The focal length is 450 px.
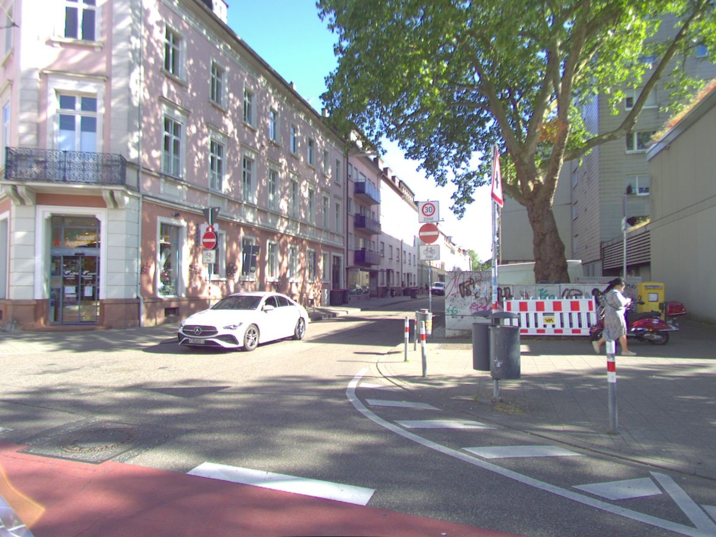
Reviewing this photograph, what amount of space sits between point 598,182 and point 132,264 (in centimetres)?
2879

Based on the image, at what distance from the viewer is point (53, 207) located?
1319 centimetres

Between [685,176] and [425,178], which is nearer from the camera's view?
[685,176]

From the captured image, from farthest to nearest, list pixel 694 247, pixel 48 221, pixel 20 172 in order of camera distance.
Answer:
pixel 694 247
pixel 48 221
pixel 20 172

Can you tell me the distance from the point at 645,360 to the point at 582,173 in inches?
1209

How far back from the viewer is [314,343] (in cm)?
1251

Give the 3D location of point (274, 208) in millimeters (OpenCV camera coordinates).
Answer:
(-4562, -3154, 23882)

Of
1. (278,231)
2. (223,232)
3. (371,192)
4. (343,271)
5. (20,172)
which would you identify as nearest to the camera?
(20,172)

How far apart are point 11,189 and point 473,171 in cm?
2393

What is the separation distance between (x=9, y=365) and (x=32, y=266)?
5.67 meters

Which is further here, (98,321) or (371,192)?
(371,192)

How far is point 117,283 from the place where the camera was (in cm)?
1363

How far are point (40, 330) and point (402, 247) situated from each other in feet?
152

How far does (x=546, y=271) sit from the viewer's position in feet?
65.1

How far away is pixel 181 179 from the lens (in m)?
16.4

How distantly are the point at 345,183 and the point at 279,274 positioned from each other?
525 inches

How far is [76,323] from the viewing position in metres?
15.6

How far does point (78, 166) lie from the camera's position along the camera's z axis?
13.6 metres

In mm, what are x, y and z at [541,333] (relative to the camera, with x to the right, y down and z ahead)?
(4672, 1608, 11694)

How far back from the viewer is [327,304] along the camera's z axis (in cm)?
2968

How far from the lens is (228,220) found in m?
19.2

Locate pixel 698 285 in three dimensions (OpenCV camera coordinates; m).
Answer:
(11.49, 0.56, 15.74)
